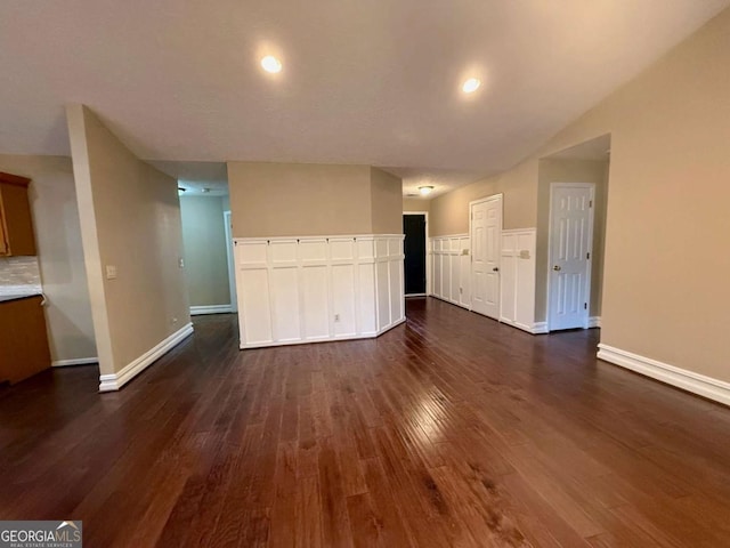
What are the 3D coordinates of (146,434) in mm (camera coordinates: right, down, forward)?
(-1559, 1144, 2219)

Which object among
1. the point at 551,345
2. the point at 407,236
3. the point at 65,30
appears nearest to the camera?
the point at 65,30

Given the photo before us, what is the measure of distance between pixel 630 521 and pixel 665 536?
117 mm

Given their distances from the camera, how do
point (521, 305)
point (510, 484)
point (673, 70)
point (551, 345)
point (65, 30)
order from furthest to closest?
point (521, 305)
point (551, 345)
point (673, 70)
point (65, 30)
point (510, 484)

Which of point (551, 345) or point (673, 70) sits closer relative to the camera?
point (673, 70)

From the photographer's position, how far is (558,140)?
3.80 m

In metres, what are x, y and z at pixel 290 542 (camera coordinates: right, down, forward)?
(-0.33, 1.17, 1.35)

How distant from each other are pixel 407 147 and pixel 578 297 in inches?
130

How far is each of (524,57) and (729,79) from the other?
146cm

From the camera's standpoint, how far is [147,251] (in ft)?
12.5

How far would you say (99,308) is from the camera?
114 inches

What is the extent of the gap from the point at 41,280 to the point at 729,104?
656cm

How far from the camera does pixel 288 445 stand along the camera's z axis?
2.04 meters

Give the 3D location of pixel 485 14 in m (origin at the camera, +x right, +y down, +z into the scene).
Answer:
(0.88, -1.89, 2.27)

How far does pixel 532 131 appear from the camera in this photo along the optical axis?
12.2 feet

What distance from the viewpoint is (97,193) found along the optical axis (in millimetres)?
2836

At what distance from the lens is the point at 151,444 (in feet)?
6.88

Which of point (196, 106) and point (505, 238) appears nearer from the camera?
point (196, 106)

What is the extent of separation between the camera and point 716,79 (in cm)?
239

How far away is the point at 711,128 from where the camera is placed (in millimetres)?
2441

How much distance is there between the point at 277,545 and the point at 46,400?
9.38ft

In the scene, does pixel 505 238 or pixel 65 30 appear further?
pixel 505 238

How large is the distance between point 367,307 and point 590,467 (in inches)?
117
